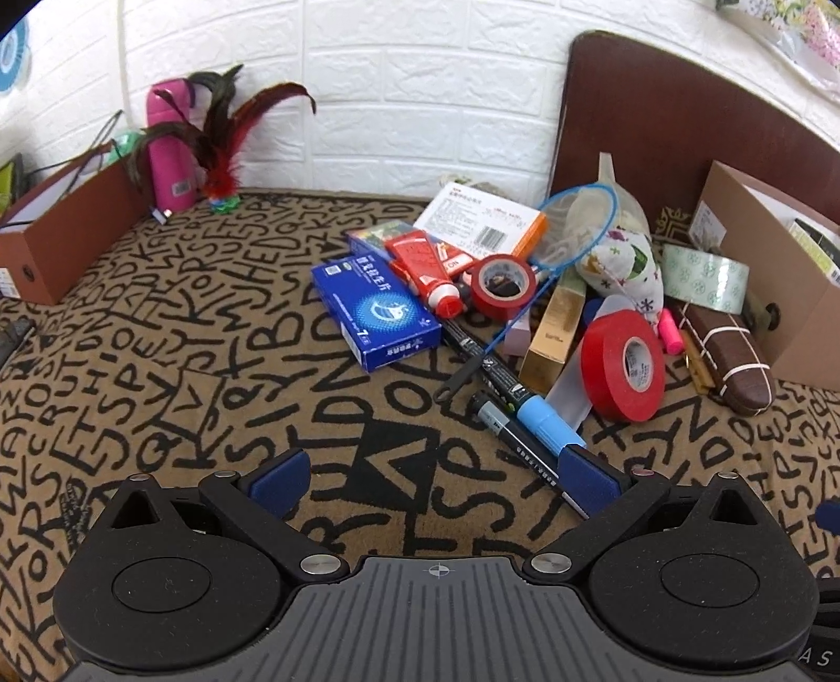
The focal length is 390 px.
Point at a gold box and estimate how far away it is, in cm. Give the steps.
Location: (556, 327)
Edge pixels: (539, 323), (574, 339)
Span in pixels = sqrt((574 - 539)^2 + (339 - 323)^2) = 38 px
Real span: about 2.5 cm
Distance from the camera = focal length * real span / span in pixels = 390 * 2.5 / 38 = 25.7 cm
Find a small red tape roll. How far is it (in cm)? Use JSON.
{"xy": [501, 286], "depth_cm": 28.9}
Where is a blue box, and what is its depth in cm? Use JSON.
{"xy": [376, 310], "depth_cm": 26.9}
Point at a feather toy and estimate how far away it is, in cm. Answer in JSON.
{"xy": [223, 152], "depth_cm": 38.1}
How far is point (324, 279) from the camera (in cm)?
29.3
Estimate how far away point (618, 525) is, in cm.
7.0
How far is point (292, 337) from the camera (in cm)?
27.5
